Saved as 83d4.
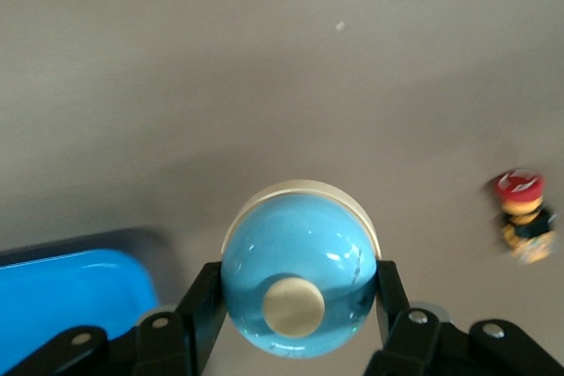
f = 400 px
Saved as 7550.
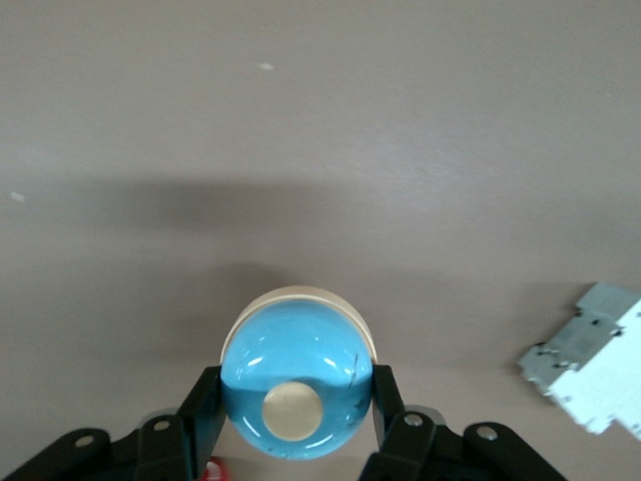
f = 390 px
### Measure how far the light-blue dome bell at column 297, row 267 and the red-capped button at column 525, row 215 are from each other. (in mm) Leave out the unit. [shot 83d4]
284

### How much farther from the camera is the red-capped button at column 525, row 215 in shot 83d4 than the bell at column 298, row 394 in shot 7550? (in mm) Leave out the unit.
218

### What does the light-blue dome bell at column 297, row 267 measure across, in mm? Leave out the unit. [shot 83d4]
55

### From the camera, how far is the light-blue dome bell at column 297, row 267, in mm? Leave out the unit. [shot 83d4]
131

